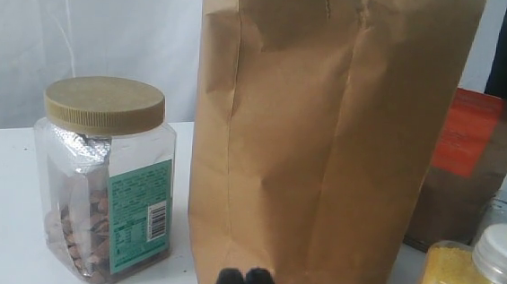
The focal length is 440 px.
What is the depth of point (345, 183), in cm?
30.2
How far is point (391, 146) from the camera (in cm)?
29.1
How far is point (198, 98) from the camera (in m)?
0.31
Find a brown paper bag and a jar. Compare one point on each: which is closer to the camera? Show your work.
Brown paper bag: at (327, 84), depth ≈ 27.0 cm
Jar: at (106, 142), depth ≈ 33.6 cm
Compare the depths: 27.0 < 33.6
Answer: brown paper bag
